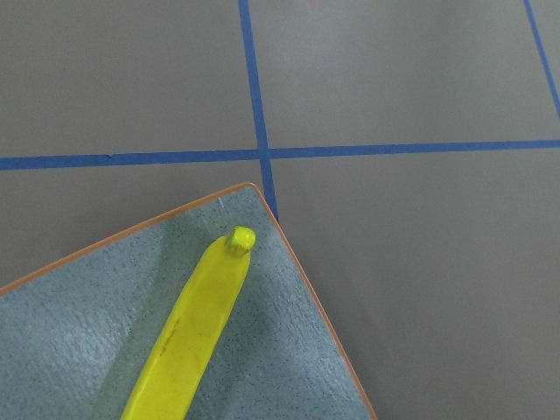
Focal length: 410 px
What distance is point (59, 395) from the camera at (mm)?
about 247 millimetres
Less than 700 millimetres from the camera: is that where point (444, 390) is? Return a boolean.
true
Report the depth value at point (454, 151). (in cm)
about 45.1 centimetres
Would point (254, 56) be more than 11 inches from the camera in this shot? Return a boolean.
true
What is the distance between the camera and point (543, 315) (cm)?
about 44.2 centimetres
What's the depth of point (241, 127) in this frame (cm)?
about 38.1 centimetres
